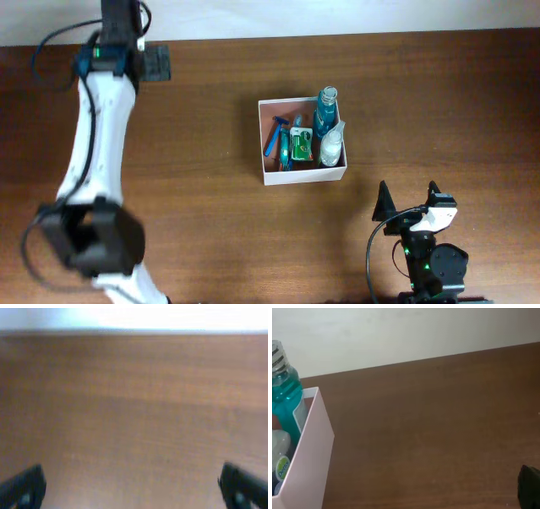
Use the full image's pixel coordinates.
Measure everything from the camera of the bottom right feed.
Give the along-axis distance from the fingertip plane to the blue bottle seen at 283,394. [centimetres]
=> around 18.8 centimetres
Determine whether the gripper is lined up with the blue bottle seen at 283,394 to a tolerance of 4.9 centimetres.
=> no
